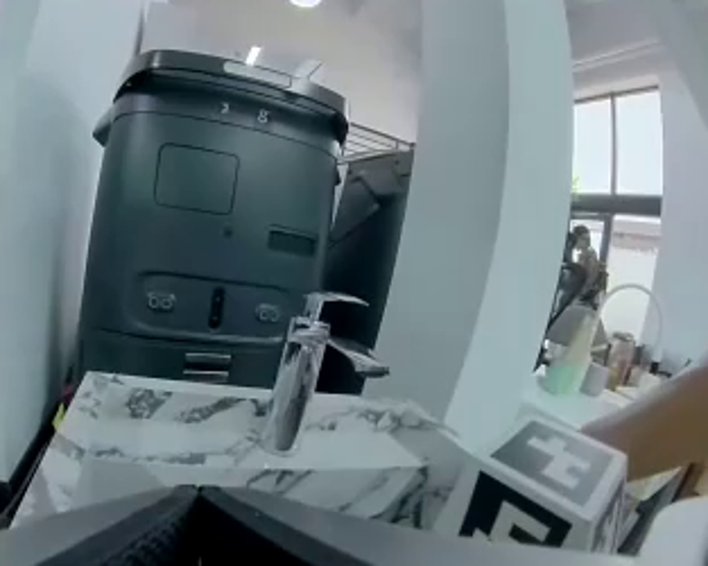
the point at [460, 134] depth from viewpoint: 0.657 meters
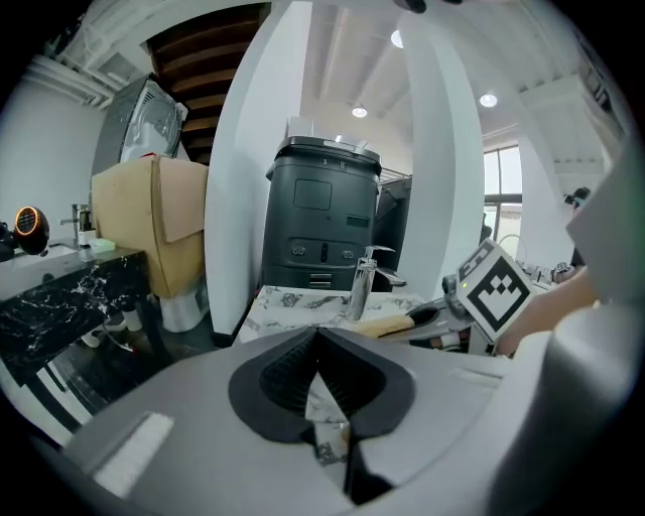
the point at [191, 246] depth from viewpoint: 0.495 meters
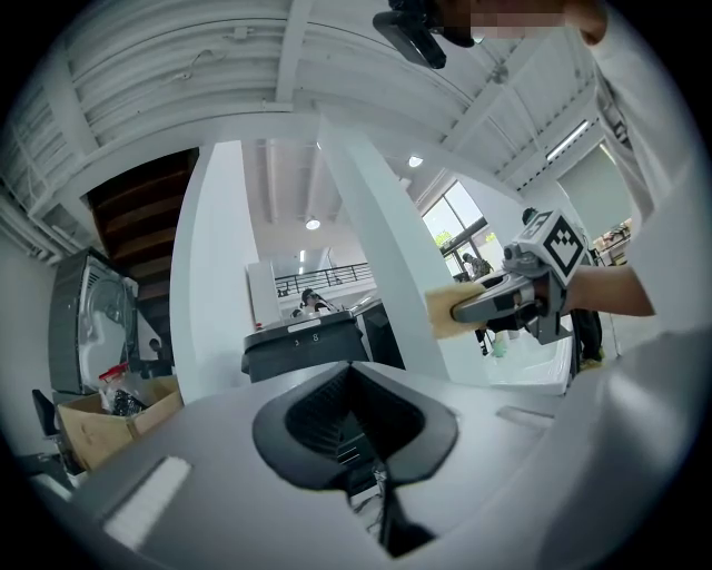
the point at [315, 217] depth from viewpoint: 5.672 meters
